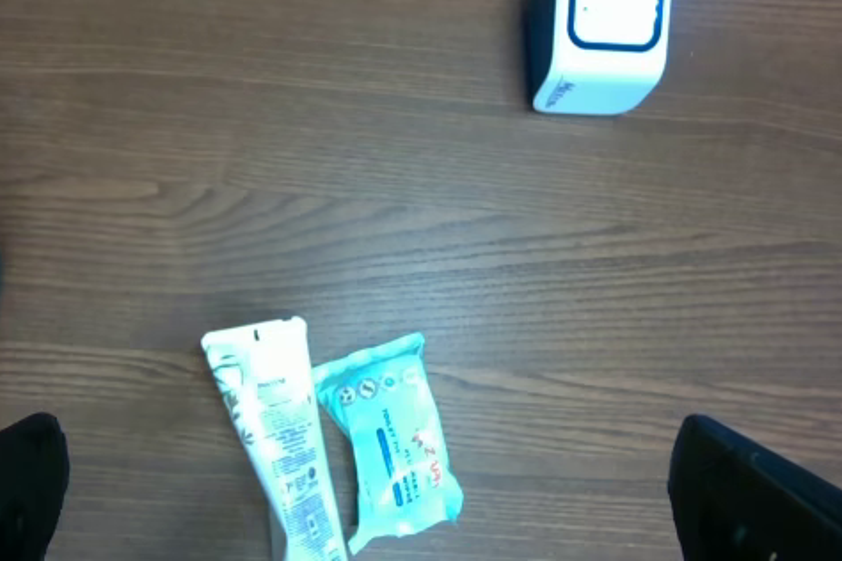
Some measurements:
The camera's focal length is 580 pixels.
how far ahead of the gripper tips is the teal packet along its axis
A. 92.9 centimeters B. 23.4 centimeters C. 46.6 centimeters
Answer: B
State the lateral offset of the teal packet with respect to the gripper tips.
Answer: Right: 1.0 centimeters
